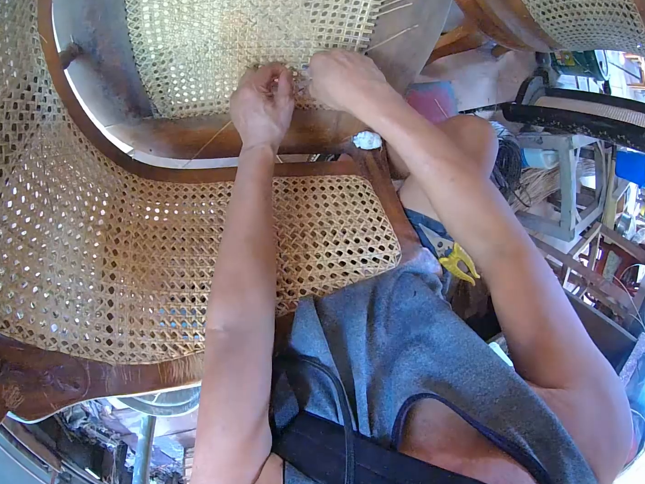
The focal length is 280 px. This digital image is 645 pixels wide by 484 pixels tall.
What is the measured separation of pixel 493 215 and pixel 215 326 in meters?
0.315

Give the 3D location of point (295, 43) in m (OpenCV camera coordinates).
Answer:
(-0.039, -0.271, 0.313)

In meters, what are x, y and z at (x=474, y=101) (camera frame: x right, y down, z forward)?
(0.579, -0.540, 0.861)

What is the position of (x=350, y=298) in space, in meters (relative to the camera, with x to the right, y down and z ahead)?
(0.034, 0.068, 0.334)

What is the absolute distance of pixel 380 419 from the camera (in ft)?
0.655

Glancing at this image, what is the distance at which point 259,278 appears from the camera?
29.7 cm

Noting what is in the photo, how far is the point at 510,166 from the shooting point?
2.696 ft

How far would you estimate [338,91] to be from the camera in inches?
11.11

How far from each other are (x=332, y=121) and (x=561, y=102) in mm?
1088

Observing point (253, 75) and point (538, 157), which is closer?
point (253, 75)

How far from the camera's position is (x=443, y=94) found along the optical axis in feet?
2.753

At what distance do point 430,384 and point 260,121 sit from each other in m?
0.341

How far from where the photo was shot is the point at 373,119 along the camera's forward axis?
0.926 ft

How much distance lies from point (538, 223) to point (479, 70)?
0.683 meters

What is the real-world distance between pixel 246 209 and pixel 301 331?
0.490 feet

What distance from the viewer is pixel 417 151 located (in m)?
0.276

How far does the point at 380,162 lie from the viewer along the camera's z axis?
0.504 meters

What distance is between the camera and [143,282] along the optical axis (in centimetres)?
30.3

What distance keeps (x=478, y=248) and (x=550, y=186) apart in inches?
47.38
